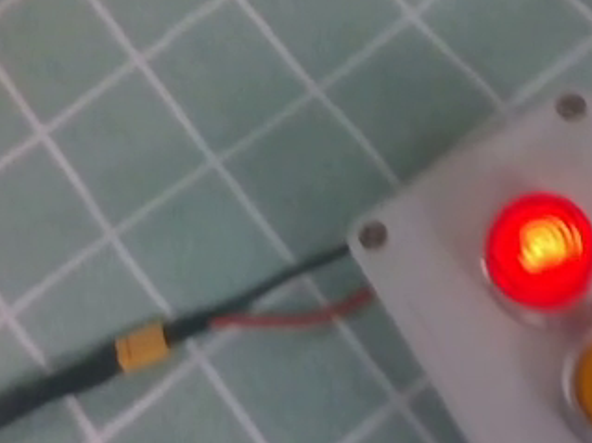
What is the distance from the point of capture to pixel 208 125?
37.7 cm

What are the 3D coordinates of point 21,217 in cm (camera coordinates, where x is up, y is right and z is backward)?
(0.1, -9.1, -38.0)

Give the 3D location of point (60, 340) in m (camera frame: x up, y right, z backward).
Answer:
(-0.038, -0.075, -0.361)

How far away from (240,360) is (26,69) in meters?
0.133

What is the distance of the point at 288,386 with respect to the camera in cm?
34.2

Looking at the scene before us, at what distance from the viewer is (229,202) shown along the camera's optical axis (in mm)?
367

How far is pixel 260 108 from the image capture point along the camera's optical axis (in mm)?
375

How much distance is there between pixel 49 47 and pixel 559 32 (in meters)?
0.176

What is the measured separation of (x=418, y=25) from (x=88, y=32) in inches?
4.64

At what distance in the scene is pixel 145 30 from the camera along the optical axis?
1.291 feet

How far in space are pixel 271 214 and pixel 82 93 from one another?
0.082 metres

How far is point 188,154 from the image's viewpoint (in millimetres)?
375

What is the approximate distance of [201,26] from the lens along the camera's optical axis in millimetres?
390

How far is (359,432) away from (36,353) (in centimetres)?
10.7

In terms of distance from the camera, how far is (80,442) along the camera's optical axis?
34.9 cm

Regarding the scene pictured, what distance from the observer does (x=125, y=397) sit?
35.1 cm

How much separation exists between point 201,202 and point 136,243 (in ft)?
0.081

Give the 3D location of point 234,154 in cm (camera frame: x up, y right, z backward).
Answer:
(2.2, -2.0, -37.2)
